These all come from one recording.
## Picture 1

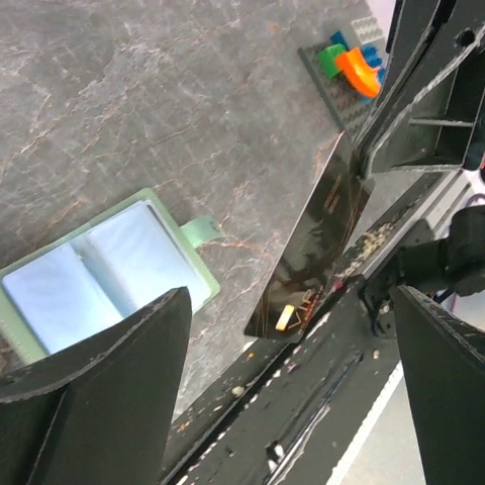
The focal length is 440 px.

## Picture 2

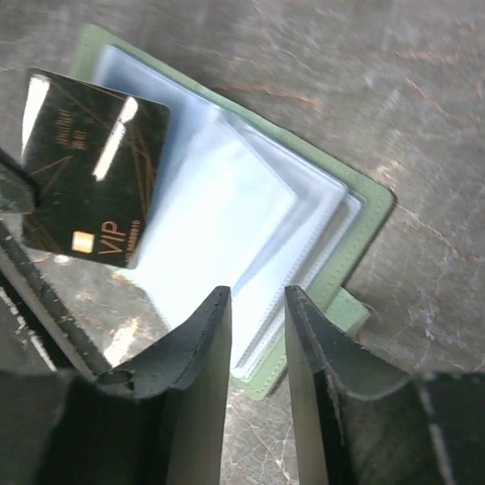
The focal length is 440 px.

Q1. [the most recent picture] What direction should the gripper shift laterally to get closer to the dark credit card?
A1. left

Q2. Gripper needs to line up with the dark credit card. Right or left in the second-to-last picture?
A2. right

